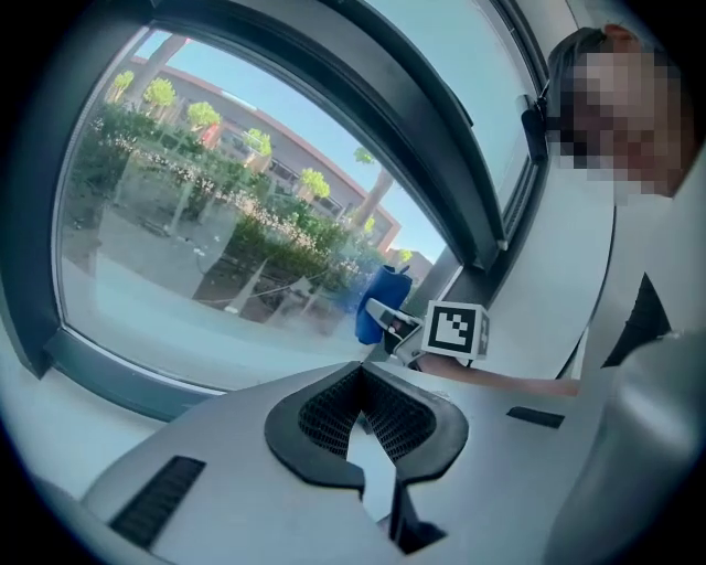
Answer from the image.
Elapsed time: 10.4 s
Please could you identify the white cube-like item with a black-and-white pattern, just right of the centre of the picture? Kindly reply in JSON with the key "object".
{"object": "fiducial marker cube"}
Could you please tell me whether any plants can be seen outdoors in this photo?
Yes, there are plants visible outdoors.
Work out which of point [437, 248] and the cloth @ [381, 299] is closer to the camera.
The cloth @ [381, 299], by the look of it.
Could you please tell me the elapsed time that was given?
The elapsed time given is 10.4 seconds.
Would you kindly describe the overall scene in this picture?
This is a fisheye view from a gripper camera, facing a dark-framed window with greenery and a building outside. A person with a blurred face is at the right, and a second gripper-like tool is holding something blue near the glass.
What's the distance to point [299, 191] from the camera position?
241 mm.
